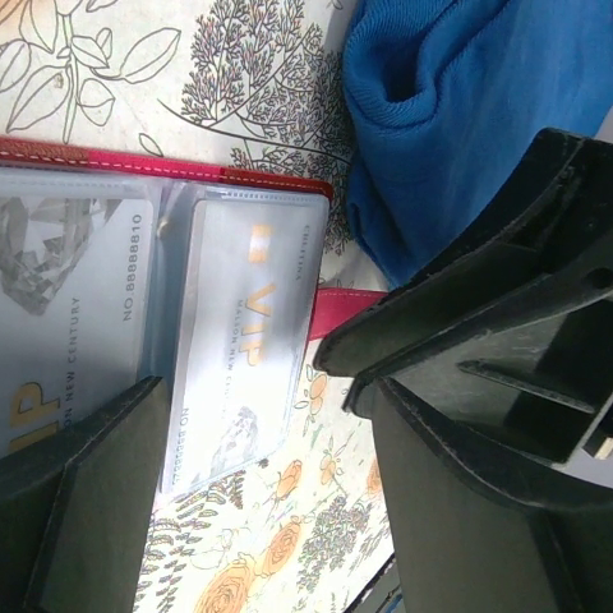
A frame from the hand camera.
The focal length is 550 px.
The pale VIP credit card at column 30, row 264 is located 70 mm from the end effector's fingertips.
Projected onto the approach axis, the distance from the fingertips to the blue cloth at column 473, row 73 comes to 114 mm.
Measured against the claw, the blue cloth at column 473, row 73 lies right.
